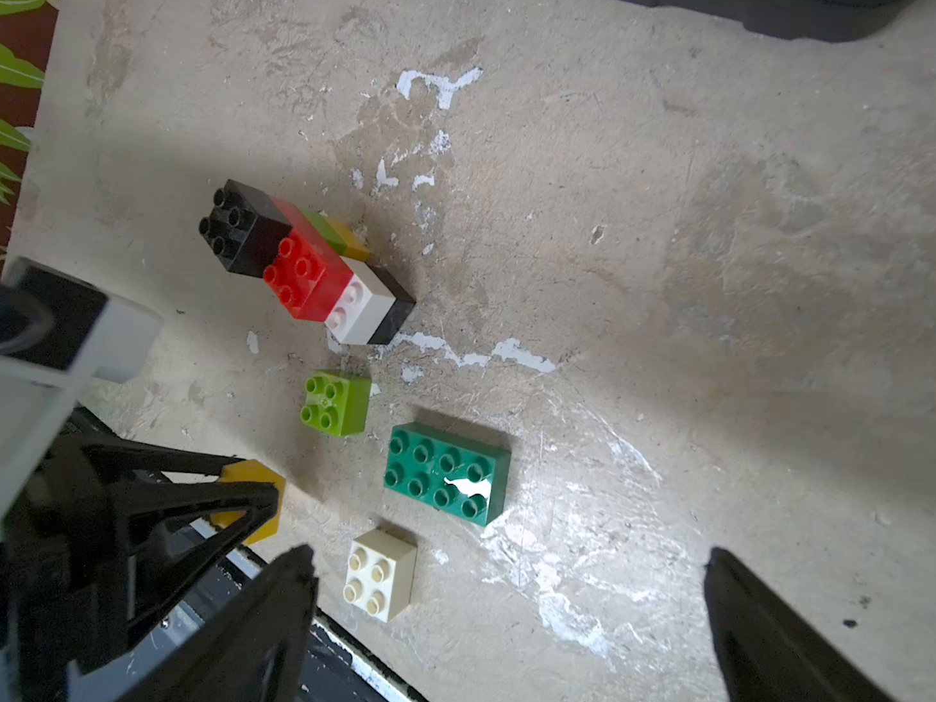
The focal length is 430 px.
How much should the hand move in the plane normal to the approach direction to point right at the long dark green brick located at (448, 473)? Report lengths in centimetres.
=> Go 2.7 cm to the left and 6.7 cm down.
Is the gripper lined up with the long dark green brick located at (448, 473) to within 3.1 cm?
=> No.
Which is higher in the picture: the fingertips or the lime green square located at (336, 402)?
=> The lime green square located at (336, 402) is higher in the picture.
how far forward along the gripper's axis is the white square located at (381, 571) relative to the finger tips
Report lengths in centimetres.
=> 8.8 cm in the pointing direction.
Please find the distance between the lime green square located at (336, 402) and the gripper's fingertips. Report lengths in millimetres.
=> About 185 mm straight-line.
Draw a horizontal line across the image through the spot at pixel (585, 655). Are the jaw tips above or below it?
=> In the image, the jaw tips are above the spot at pixel (585, 655).
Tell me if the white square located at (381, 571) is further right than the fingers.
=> No.
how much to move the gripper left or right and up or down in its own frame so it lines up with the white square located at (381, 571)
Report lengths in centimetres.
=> The in-plane displacement from the gripper axis to the white square located at (381, 571) amounts to 6.4 cm to the left and 12.1 cm down.
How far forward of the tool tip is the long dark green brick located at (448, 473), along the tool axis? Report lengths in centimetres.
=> Roughly 9.9 cm ahead of the tips.
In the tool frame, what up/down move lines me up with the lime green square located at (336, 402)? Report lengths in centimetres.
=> The up/down move of the end effector in its own frame that lines it up with the lime green square located at (336, 402) is 6.1 cm down.
